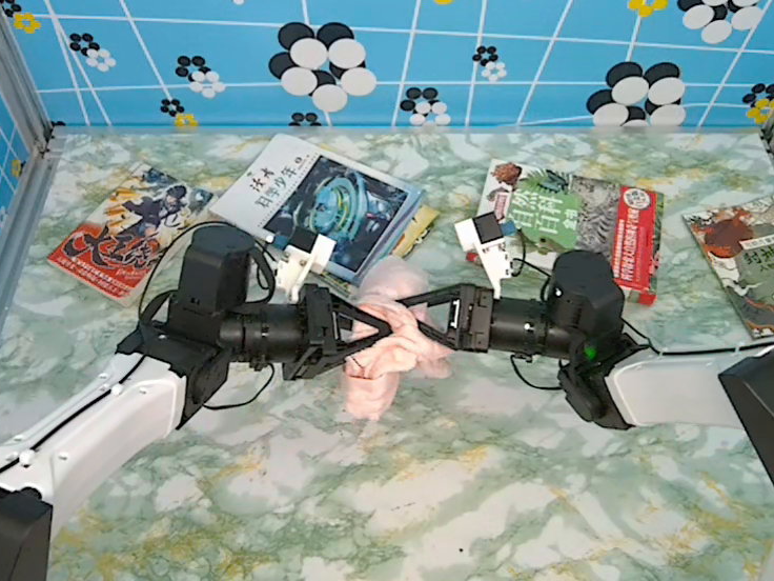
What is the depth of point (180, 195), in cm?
112.2
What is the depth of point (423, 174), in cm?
117.3
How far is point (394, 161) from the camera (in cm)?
118.5
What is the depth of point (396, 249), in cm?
107.7
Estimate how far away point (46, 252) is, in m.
1.078
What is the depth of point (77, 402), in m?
0.550
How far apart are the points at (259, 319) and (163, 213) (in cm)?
43.3
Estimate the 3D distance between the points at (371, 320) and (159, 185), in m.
0.496
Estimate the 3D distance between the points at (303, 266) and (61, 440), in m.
0.320
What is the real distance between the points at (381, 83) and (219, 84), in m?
0.252
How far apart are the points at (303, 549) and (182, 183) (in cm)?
54.7
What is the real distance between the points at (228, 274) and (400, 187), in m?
0.485
